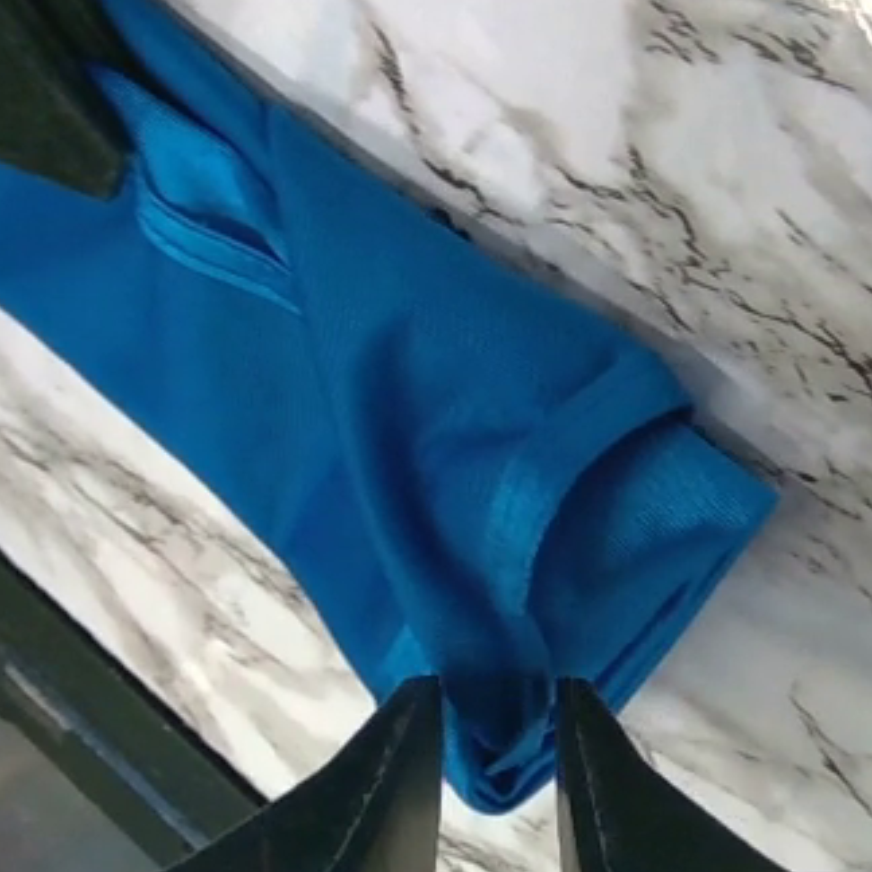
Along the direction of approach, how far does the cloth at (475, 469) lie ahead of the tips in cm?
1.7 centimetres
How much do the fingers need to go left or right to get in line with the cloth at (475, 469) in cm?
Left 0.2 centimetres
